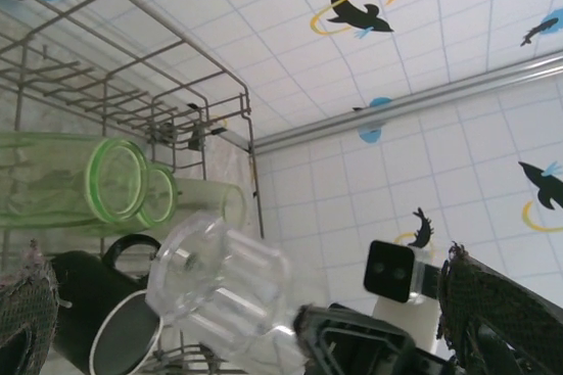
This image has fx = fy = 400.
<question>If this photo were flipped vertically, which side of the green tumbler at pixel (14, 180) would the black mug appear on, right or left?</question>
<answer>right</answer>
<question>To blur out the green tumbler for privacy, which half of the image can stay sharp, right or left?</question>
<answer>right</answer>
<question>Scanning the photo bottom row first and moving up, which gets encountered earlier, the green tumbler or the black mug?</question>
<answer>the black mug</answer>
<question>If you covered the left half of this photo with your hand, would most of the black mug still be visible?</question>
<answer>no</answer>
